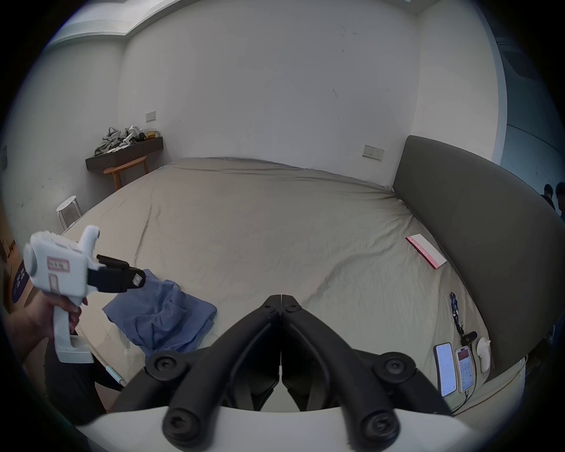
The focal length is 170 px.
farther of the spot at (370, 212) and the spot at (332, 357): the spot at (370, 212)
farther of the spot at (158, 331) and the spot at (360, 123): the spot at (360, 123)
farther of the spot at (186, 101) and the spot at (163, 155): the spot at (163, 155)
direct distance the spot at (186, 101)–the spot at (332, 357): 181.5 cm
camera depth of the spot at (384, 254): 54.1 cm
